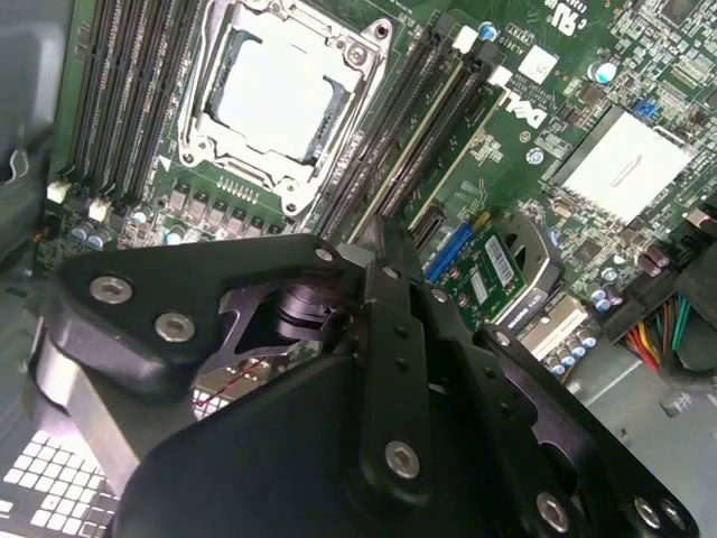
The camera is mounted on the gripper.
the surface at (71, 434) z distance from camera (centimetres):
7.8
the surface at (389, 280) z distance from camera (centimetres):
12.7
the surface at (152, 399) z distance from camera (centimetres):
7.1
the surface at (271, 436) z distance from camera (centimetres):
6.8
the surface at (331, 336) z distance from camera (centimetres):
11.7
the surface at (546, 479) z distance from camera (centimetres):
7.3
